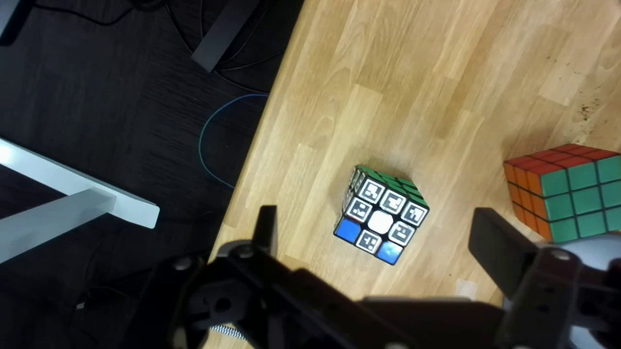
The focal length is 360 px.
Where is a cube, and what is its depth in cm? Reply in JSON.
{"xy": [563, 180], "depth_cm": 25.1}
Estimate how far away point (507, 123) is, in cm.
29.8
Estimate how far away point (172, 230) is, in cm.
114.3
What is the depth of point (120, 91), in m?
1.044
